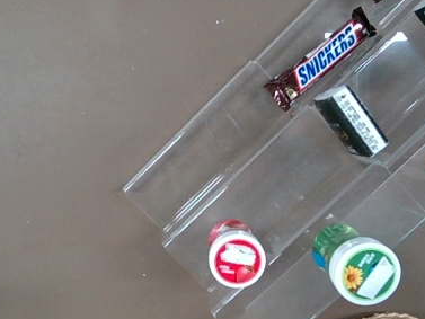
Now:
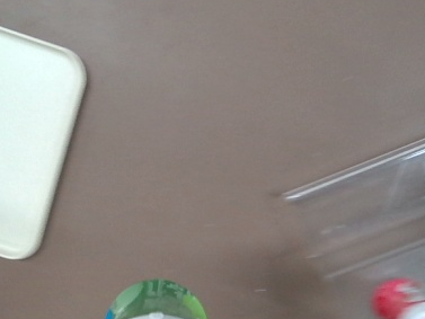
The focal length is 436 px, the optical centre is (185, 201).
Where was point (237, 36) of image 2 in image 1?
[26, 73]
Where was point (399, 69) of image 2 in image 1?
[170, 42]
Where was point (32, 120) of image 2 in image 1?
out of view
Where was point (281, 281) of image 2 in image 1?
[157, 260]
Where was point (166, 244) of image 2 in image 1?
[48, 267]
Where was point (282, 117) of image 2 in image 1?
[93, 123]
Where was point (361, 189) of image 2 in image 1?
[187, 155]
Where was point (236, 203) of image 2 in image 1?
[89, 210]
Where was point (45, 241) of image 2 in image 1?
out of view
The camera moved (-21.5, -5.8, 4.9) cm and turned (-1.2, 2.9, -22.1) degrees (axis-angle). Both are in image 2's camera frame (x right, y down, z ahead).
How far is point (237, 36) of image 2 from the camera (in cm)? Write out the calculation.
In image 1: (26, 73)
Lens distortion: small
With the camera's turn undone = (26, 73) rotated by (1.2, -2.9, 22.1) degrees = (63, 5)
Disparity in x = 63 - 237 = -174 px
Pixels from centre = 63 - 185 = -122 px
Depth = (focal length * move right - pixels from centre * move ahead) / disparity = (436 * (-21.5) - (-122) * 4.9) / (-174) = (-9374 - (-597.8)) / (-174) = -8776.2 / (-174) = 50.4 cm
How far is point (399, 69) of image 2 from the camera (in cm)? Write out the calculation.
In image 1: (170, 42)
Lens distortion: small
With the camera's turn undone = (170, 42) rotated by (1.2, -2.9, 22.1) degrees = (211, 34)
Disparity in x = 211 - 399 = -188 px
Pixels from centre = 211 - 185 = 26 px
Depth = (focal length * move right - pixels from centre * move ahead) / disparity = (436 * (-21.5) - 26 * 4.9) / (-188) = (-9374 - 127.4) / (-188) = -9501.4 / (-188) = 50.5 cm
